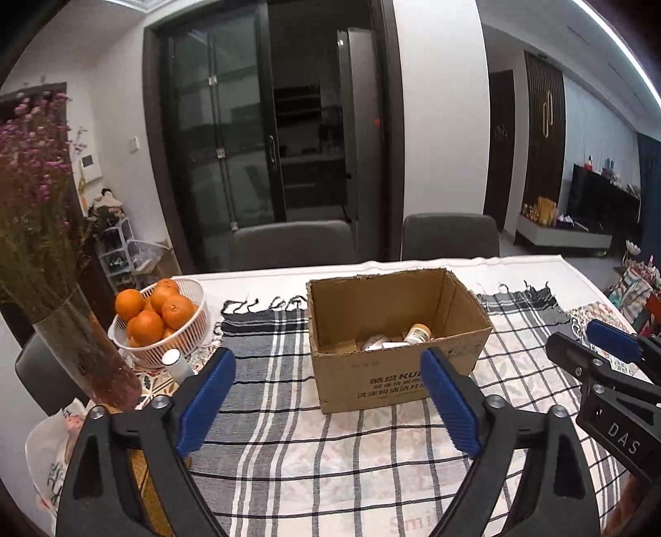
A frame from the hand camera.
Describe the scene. A dining table with a checked cloth holds an open box, a basket of orange fruit and a tall vase of purple flowers. Black gripper jaws with blue pads reach in from the bottom of the view. Behind the table are dark chairs, a glass-paned sliding door and a living area with a television.
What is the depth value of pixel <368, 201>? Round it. 167 cm
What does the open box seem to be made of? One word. Cardboard
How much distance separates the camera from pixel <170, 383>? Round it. 39 cm
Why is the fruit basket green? The fruit basket is actually white.
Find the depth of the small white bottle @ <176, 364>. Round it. 36 cm
